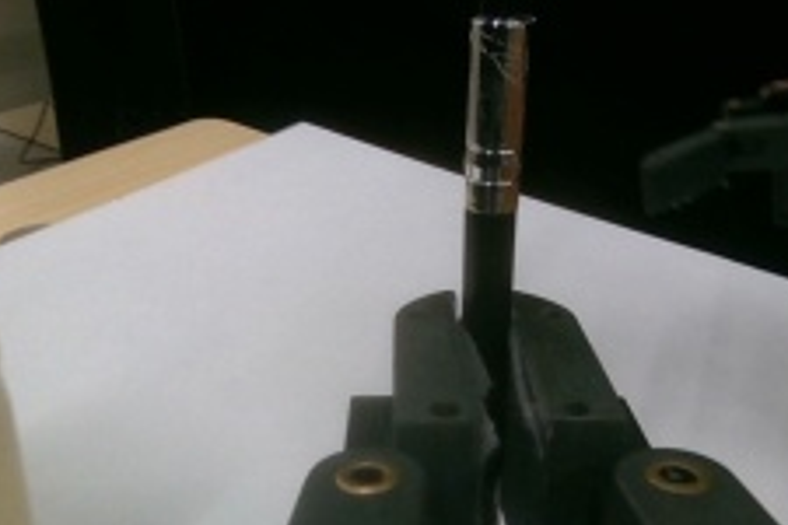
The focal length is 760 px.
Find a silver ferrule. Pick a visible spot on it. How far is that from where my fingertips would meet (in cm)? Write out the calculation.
Where the fingertips would meet: at (472, 358), depth: about 11.4 cm
Silver ferrule: at (495, 64), depth: about 8.7 cm
Forward = object depth - fingertip depth = 8.7 - 11.4 = -2.7 cm
Right of the fingertips: about 0.0 cm
Down from the fingertips: about -3.5 cm
Straight-line distance = sqrt(forward^2 + right^2 + down^2) = sqrt((-2.7)^2 + 0.0^2 + (-3.5)^2) = 4.4 cm
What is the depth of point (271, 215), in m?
0.493
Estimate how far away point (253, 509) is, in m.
0.289
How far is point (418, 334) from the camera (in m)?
0.096
